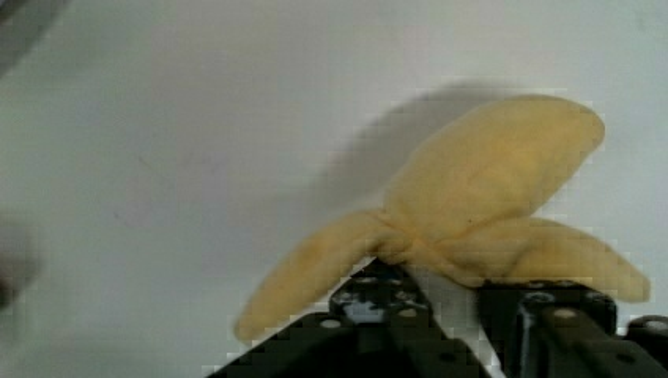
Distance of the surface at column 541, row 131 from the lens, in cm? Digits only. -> 16.9
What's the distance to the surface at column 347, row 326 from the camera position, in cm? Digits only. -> 11.0
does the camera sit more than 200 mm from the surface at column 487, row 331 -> nope
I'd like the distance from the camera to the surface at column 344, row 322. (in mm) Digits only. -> 111
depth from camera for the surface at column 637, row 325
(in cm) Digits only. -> 11.2
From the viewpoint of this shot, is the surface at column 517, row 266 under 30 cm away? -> yep
